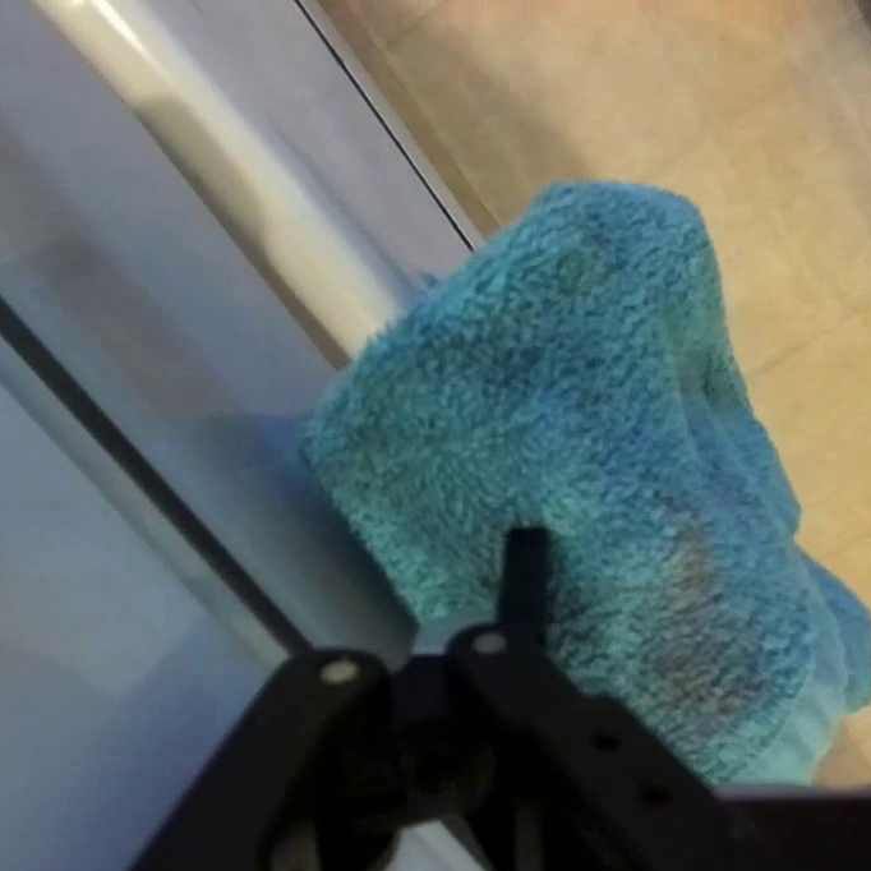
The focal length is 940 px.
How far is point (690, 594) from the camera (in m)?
0.164
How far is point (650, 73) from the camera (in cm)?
84.7
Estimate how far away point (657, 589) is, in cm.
16.1
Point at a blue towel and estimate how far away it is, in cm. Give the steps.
Position in the image: (542, 406)
Edges: (454, 272), (811, 772)
Size in the image = sqrt((811 - 454)**2 + (772 - 272)**2) = 614 px
True size ~ 11.2 cm
Depth = focal length * true size / size in the image = 940 * 11.2 / 614 = 17.1 cm
